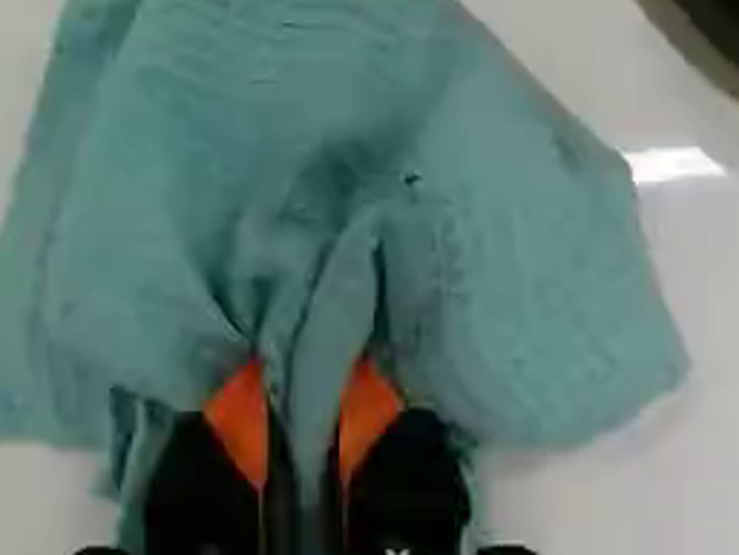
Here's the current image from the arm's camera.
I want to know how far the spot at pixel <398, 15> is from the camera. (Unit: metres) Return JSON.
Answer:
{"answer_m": 0.174}
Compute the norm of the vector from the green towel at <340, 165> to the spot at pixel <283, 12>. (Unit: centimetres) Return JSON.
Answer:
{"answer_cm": 4.1}
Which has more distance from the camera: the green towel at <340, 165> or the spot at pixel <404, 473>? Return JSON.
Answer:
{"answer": "green towel at <340, 165>"}
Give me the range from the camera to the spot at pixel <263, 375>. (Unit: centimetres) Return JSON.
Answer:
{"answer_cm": 14.8}
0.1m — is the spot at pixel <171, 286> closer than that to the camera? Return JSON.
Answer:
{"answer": false}
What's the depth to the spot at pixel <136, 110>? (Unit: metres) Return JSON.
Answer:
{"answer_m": 0.163}
